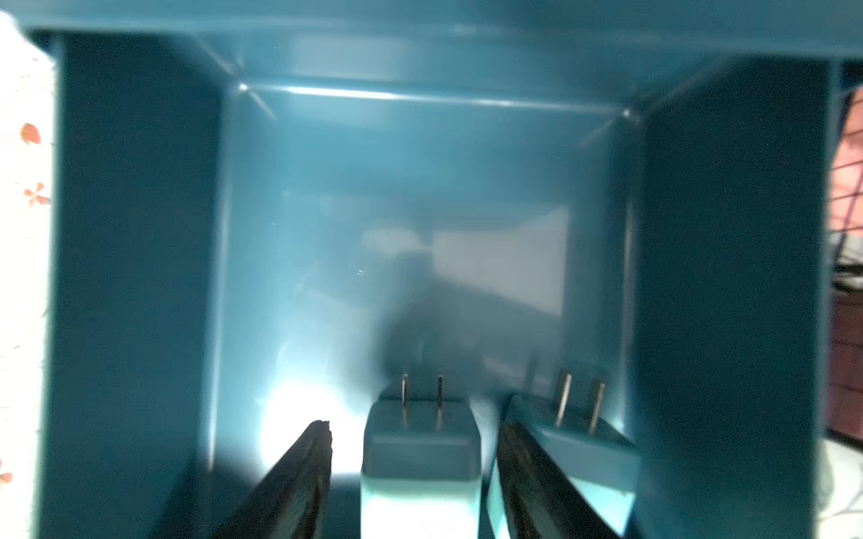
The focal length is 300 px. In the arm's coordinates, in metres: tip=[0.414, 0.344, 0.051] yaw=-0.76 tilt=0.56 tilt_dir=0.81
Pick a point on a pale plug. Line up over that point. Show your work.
Pale plug: pixel (421, 439)
Where the gripper would land: (422, 427)
Error right in the image: about 0.000 m
Error up in the image: about -0.003 m
Image right, in the arm's axes = (cos(yaw), sin(yaw)) = (cos(-0.76), sin(-0.76)) = (0.725, -0.689)
Image up, in the arm's axes = (-sin(yaw), cos(yaw)) = (0.689, 0.725)
Move = error right * image right + error up * image up = 0.000 * (0.725, -0.689) + (-0.003) * (0.689, 0.725) = (-0.002, -0.002) m
Goal = tip + move = (0.414, 0.344) + (-0.002, -0.002) = (0.412, 0.342) m
Distance to move = sqrt((-0.002)^2 + (-0.002)^2) = 0.003 m
Lined up before the move (within 0.02 m)? 0.003 < 0.02, so yes
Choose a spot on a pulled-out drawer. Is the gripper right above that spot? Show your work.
Pulled-out drawer: pixel (140, 234)
Where the gripper would land: (422, 427)
Error right in the image: about -0.089 m
Error up in the image: about 0.059 m
Image right, in the arm's axes = (cos(yaw), sin(yaw)) = (cos(-0.76), sin(-0.76)) = (0.725, -0.689)
Image up, in the arm's axes = (-sin(yaw), cos(yaw)) = (0.689, 0.725)
Move = error right * image right + error up * image up = -0.089 * (0.725, -0.689) + 0.059 * (0.689, 0.725) = (-0.024, 0.104) m
Goal = tip + move = (0.414, 0.344) + (-0.024, 0.104) = (0.390, 0.448) m
Distance to move = sqrt((-0.024)^2 + 0.104^2) = 0.107 m
Lined up (within 0.02 m)? 0.107 >= 0.02, so no
